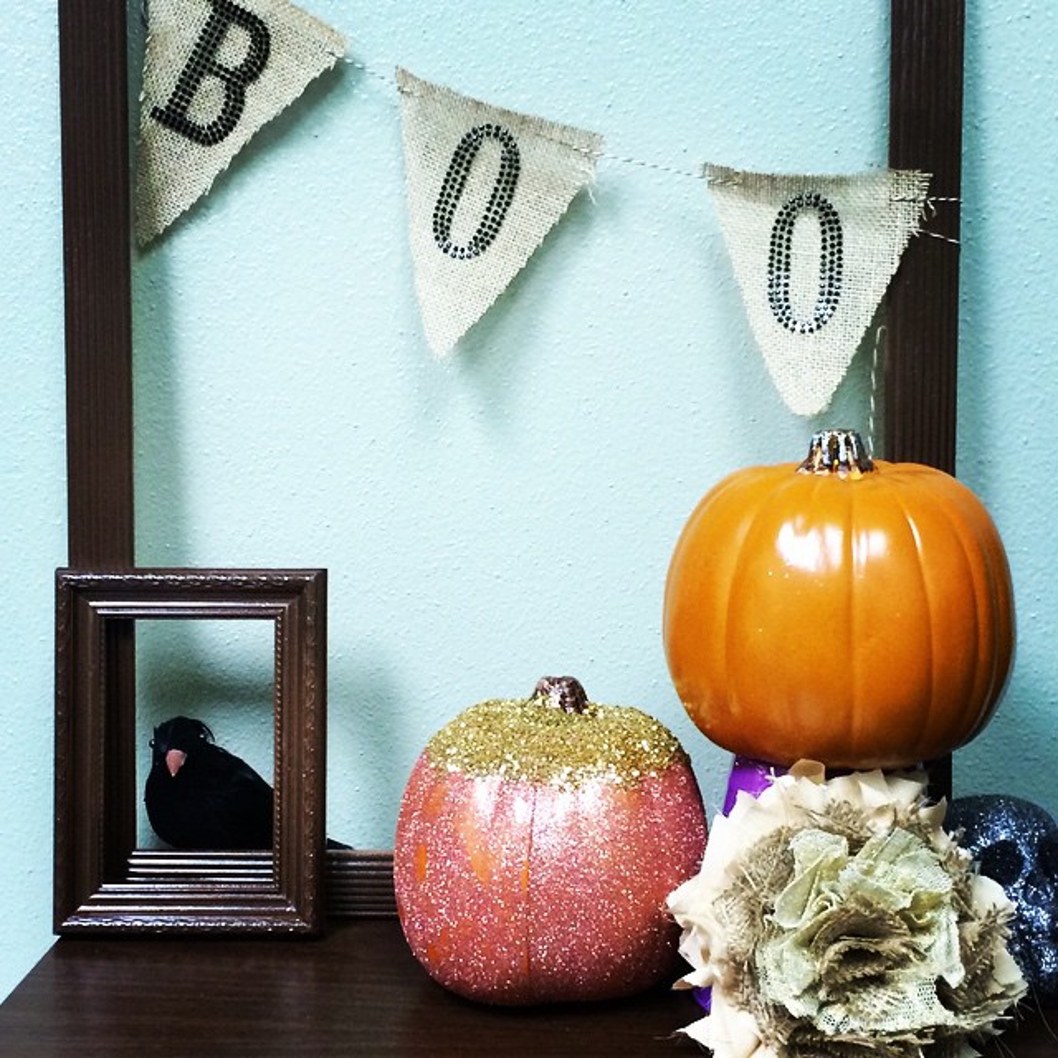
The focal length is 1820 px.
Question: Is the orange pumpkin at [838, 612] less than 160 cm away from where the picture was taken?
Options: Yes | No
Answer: Yes

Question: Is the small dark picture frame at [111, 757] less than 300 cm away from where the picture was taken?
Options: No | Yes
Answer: Yes

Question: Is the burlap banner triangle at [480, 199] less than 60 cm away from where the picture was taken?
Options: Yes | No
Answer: No

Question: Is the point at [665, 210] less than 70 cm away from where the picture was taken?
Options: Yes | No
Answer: No

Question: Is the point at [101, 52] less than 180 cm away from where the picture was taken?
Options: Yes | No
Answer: Yes

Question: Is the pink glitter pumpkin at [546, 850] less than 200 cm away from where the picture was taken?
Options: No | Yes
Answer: Yes

